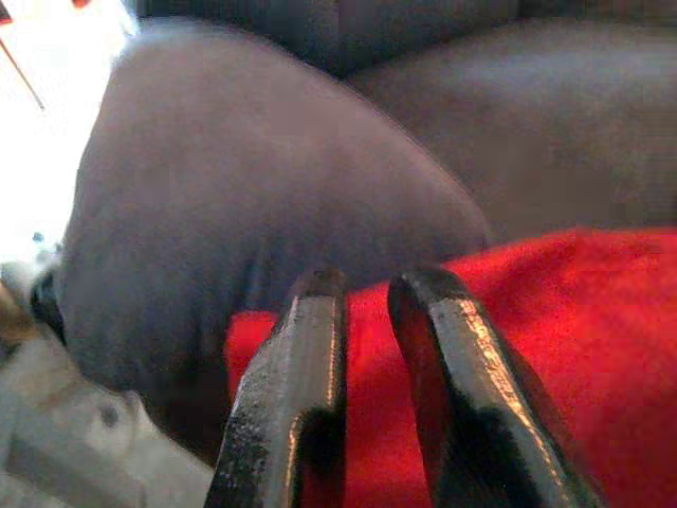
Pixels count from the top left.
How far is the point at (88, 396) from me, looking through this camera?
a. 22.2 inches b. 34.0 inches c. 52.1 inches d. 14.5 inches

b.

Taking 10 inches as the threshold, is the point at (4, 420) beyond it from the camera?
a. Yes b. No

a.

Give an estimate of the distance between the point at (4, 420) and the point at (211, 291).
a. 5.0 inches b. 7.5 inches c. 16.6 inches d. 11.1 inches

c.

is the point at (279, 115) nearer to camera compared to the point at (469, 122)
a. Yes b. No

a.

